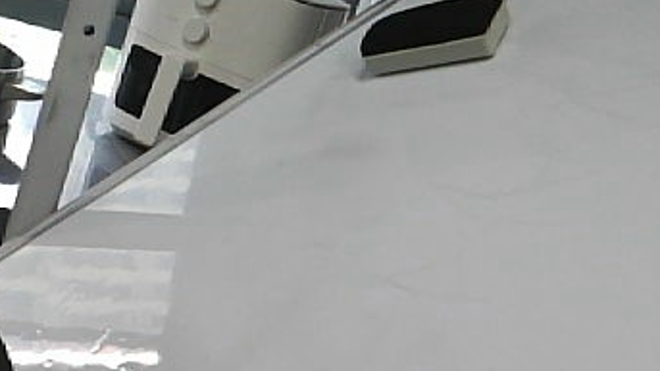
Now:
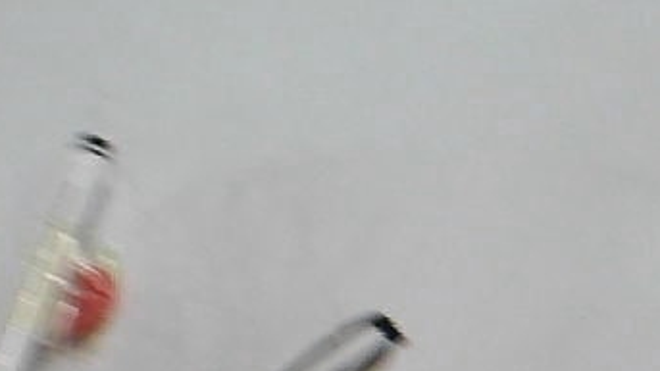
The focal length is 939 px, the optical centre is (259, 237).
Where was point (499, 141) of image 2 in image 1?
out of view
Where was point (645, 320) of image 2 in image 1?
out of view
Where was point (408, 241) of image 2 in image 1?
out of view
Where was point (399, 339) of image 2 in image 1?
out of view
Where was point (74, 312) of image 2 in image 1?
out of view
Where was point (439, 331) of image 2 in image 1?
out of view
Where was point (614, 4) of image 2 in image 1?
out of view
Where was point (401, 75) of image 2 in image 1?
out of view
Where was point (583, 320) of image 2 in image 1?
out of view
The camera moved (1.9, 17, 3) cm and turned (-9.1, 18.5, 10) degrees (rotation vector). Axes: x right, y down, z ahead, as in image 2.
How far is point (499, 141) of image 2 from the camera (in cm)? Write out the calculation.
Match in image 1: out of view, so can't triangulate
Estimated depth ≈ 32.4 cm
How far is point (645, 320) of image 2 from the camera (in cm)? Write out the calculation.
Match in image 1: out of view, so can't triangulate
Estimated depth ≈ 27.3 cm
